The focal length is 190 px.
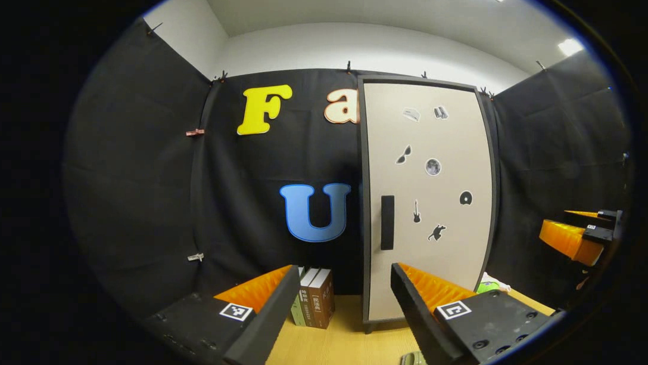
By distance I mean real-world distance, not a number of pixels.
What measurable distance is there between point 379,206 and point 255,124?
2.570 feet

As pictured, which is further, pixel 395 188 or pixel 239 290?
pixel 395 188

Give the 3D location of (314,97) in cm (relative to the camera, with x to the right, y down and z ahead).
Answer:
(-5.9, -51.4, 92.8)

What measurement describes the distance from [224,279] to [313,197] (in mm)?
718

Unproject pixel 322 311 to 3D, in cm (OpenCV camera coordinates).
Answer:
(-2.1, 51.3, 52.5)

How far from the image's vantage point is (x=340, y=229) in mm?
877

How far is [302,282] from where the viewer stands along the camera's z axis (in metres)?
0.57

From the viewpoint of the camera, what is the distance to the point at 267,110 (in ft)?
2.98

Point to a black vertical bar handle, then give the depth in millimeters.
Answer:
(387, 222), 403 millimeters

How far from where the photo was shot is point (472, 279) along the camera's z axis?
366 mm

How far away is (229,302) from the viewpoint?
0.08m

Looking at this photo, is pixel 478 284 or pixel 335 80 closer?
pixel 478 284

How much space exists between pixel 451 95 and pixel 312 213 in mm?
783

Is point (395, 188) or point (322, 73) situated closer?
point (395, 188)

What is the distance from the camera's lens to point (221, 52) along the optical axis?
0.99 metres

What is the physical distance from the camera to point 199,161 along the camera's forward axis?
82.2 centimetres

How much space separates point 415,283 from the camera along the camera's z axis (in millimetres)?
102

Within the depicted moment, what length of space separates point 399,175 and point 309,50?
1.14 metres
